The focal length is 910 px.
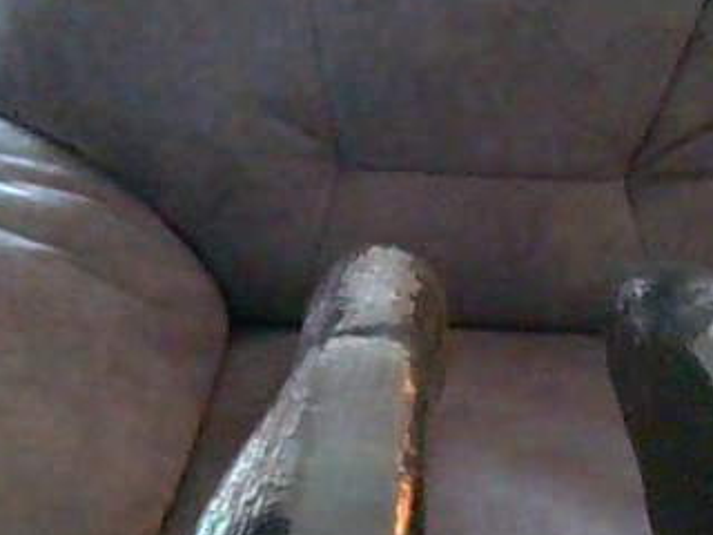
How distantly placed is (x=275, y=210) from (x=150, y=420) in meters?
0.190

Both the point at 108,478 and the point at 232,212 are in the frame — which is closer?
the point at 108,478

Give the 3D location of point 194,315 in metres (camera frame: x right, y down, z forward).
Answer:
(-0.113, 0.034, 0.636)

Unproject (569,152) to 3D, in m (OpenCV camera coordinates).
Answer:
(0.156, -0.084, 0.652)

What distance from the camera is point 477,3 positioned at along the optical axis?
62.2cm

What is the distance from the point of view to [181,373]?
1.929 ft

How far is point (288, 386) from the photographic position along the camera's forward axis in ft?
0.234

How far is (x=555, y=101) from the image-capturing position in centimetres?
64.0

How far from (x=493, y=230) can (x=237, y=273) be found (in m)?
0.193

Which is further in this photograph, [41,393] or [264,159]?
[264,159]

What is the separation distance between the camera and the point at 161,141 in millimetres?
644

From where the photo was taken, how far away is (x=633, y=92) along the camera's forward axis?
2.113 feet

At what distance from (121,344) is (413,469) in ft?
1.675

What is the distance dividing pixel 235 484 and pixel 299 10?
59.4cm

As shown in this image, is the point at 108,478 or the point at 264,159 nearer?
the point at 108,478

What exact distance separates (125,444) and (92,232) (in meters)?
0.163

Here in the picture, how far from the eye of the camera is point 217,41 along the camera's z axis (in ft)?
2.056

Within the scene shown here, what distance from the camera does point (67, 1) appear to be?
0.630 m

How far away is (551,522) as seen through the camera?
0.505 metres

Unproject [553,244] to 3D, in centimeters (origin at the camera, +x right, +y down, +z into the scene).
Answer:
(14.7, -1.8, 66.6)
